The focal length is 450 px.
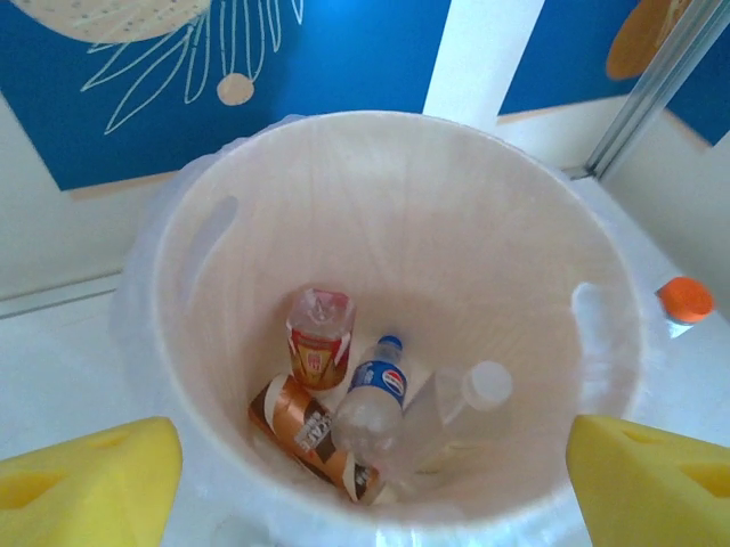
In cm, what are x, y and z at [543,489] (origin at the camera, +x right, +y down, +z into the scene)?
(7.5, 9.1, 18.7)

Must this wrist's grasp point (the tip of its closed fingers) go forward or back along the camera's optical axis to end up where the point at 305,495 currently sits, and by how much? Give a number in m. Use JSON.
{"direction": "forward", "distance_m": 0.077}

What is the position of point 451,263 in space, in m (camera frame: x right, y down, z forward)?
(0.076, -0.008, 0.400)

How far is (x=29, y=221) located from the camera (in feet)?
1.52

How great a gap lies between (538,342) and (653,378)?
12.1 centimetres

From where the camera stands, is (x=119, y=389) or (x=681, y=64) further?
(x=681, y=64)

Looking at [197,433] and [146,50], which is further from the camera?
[146,50]

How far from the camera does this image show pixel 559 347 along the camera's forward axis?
31.0 centimetres

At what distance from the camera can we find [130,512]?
0.08 m

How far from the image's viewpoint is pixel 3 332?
497mm

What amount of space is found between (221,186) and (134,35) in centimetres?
20.2

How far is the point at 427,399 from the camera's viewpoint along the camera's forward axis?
359mm

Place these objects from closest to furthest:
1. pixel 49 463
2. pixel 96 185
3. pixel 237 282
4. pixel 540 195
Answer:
pixel 49 463 → pixel 540 195 → pixel 237 282 → pixel 96 185

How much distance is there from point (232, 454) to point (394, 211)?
25.2 centimetres

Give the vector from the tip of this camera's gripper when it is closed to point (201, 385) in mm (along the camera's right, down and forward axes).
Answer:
(-79, 19, 118)

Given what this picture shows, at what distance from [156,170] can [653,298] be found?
465mm

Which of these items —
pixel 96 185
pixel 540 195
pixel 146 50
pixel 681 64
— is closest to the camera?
pixel 540 195

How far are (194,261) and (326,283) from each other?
7.29 inches

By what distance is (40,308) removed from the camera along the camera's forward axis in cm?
52.2

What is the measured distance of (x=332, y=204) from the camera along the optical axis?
0.36 metres

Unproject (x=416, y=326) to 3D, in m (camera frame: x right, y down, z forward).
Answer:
(0.055, 0.058, 0.486)

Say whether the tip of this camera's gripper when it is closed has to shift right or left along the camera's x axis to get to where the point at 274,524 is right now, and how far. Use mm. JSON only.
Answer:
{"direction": "left", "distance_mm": 37}

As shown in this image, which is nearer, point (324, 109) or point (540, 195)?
point (540, 195)

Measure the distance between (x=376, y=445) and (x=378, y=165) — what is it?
249 millimetres

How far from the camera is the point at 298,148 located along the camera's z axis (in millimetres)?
307

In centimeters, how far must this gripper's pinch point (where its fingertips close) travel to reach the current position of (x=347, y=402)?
33.8

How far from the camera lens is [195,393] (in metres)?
0.20
